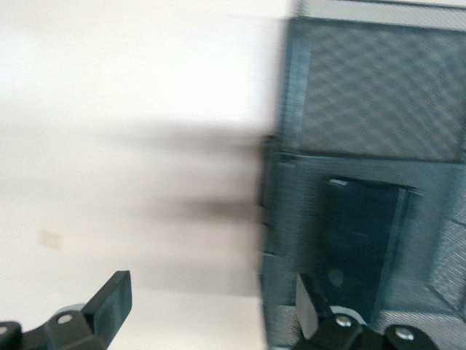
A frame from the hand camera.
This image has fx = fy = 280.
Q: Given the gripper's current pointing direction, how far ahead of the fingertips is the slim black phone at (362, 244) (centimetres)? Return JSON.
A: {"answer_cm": 7.4}
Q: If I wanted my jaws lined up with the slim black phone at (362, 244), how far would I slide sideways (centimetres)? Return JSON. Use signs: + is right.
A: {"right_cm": 12.0}
